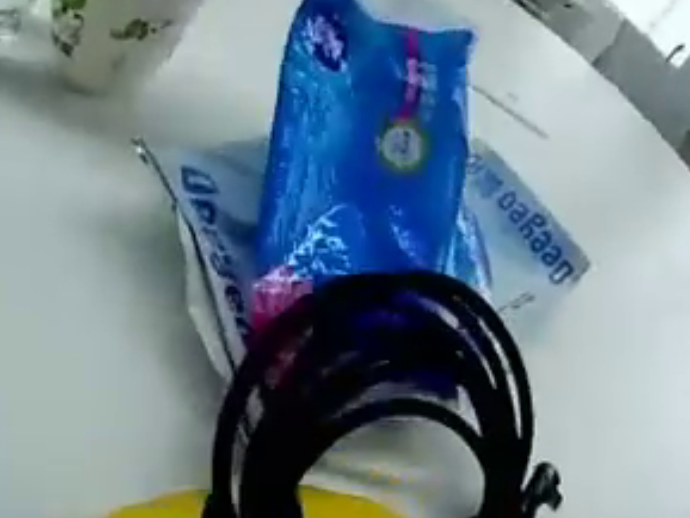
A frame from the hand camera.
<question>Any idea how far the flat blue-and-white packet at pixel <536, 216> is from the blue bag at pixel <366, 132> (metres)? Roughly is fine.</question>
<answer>That's roughly 0.15 m.</answer>
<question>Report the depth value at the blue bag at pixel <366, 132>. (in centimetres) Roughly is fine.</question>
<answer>The camera is 15 cm from the blue bag at pixel <366, 132>.</answer>
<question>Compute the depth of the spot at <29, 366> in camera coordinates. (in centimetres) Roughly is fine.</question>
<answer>It's 11 cm away.</answer>
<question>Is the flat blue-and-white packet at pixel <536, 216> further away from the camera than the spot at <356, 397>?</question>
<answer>yes</answer>
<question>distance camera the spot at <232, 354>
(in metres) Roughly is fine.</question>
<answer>The spot at <232, 354> sits about 0.13 m away.</answer>
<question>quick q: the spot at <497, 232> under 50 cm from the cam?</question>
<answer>yes</answer>
